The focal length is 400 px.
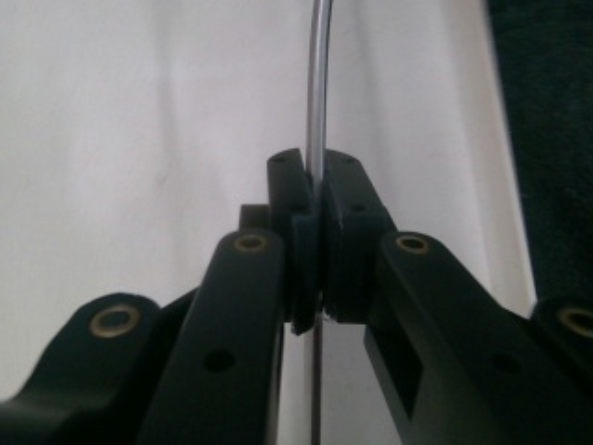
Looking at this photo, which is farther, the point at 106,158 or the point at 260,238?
the point at 106,158

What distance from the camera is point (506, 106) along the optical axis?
0.554 feet

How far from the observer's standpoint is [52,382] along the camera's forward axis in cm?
5.1

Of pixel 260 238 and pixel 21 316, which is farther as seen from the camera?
pixel 21 316

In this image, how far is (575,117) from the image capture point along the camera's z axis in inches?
6.18

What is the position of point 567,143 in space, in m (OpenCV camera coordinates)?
(0.104, -0.030, 0.158)

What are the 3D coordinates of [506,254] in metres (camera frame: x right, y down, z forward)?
(0.082, 0.013, 0.159)

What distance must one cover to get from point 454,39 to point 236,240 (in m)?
0.144

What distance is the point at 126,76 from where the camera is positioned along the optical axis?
15.5 centimetres

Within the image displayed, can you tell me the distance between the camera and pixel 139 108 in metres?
0.155

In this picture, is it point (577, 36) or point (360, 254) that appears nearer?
point (360, 254)

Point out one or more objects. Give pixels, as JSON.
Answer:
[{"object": "thin handle", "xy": [315, 84]}]

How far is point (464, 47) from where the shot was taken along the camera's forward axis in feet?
0.555

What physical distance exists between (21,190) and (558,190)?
20.6cm

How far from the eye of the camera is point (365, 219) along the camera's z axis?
0.087 metres

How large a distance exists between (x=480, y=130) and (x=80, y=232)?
16.2 centimetres

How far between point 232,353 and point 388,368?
0.037 metres

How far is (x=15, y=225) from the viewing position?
0.144 m
